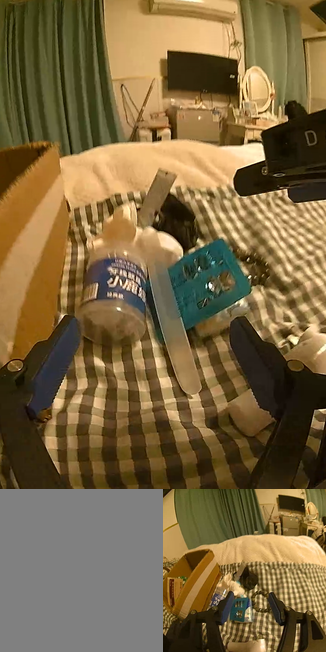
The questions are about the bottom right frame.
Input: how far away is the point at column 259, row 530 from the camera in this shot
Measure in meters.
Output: 1.947 m
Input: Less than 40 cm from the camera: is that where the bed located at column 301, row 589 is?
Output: Yep
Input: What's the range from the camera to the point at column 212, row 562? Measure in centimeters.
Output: 29.8 cm
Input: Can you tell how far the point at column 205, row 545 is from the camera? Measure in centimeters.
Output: 68.0 cm
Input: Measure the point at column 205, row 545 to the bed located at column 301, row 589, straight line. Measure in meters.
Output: 0.817 m
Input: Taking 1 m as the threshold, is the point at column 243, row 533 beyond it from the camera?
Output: Yep
